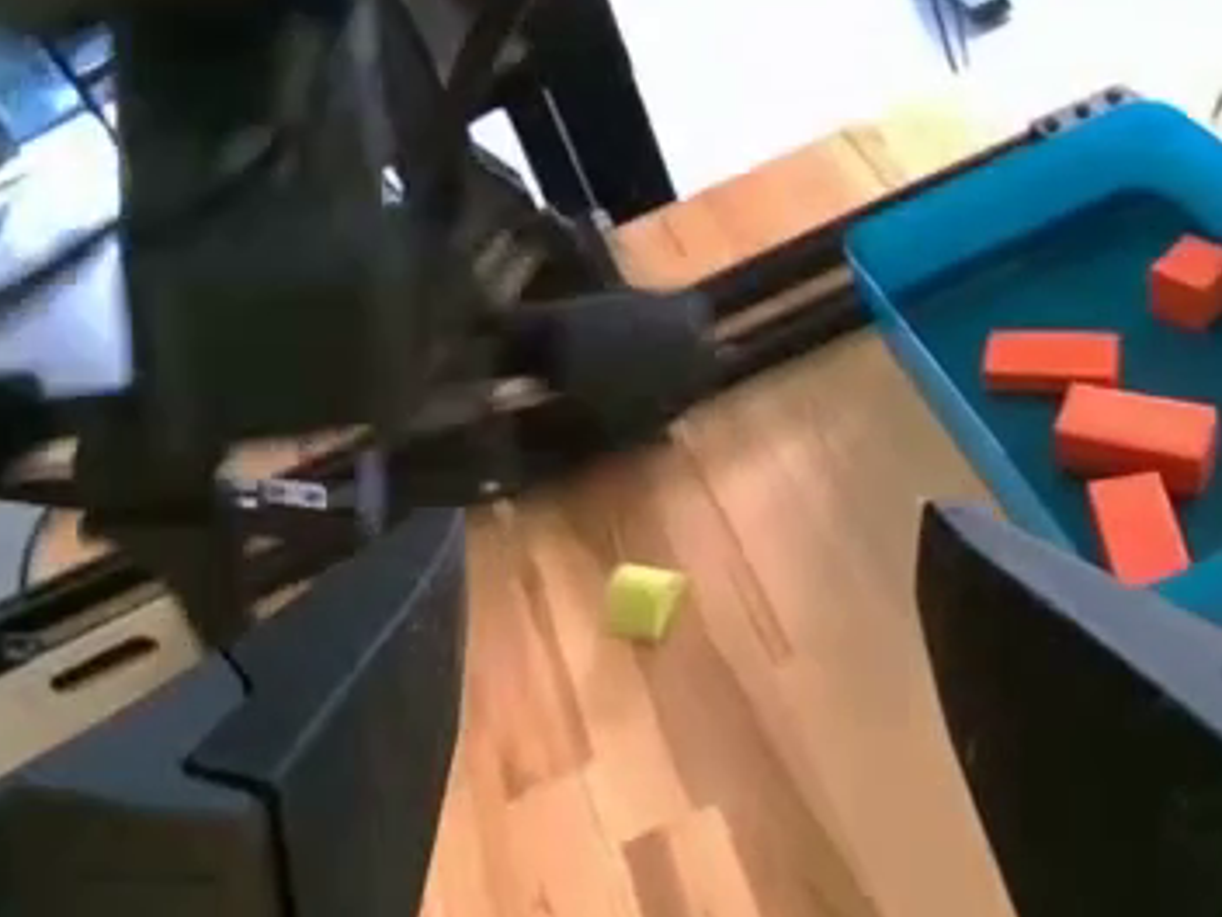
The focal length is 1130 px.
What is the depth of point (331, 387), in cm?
18.6
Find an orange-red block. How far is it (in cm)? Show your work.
Position in the image: (1043, 359)
Endpoints: (984, 361), (1119, 361)
Span in pixels = 1119 - 984 = 135 px
Physical span: about 6.2 cm
Depth = focal length * physical span / span in pixels = 1130 * 6.2 / 135 = 51.9 cm
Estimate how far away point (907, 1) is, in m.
2.458
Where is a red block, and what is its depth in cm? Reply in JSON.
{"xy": [1126, 435], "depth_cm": 48.9}
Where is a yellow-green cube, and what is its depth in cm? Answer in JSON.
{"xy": [640, 585], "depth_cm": 54.0}
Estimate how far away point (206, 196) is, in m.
0.190
